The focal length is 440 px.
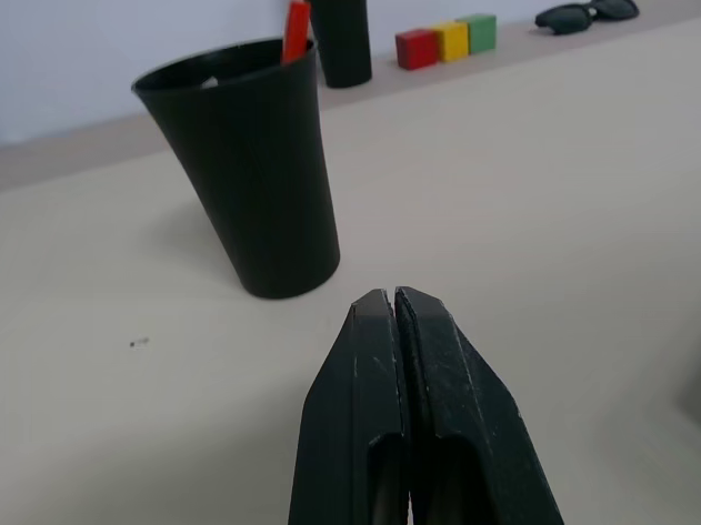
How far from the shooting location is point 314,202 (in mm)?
215

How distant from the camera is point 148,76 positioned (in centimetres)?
19.8

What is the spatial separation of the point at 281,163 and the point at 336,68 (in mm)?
388

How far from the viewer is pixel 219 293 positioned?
239mm

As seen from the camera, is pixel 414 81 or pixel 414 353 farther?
pixel 414 81

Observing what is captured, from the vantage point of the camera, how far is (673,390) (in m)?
0.153

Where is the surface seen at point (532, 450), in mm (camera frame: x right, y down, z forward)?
(25, 25, 59)

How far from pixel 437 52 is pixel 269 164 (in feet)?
1.474

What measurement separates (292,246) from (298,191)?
29mm

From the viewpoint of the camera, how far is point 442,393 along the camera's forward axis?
2.47 inches

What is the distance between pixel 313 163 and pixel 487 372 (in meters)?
0.156

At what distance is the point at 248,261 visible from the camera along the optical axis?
225 millimetres

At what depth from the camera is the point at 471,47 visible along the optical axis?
1.818 feet

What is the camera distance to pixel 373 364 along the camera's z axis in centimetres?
6.9

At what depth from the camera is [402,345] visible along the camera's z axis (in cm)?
7.5

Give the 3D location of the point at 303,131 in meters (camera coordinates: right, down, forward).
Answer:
(-0.020, -0.057, 0.192)

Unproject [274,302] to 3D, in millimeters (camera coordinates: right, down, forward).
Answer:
(-39, 21, 228)
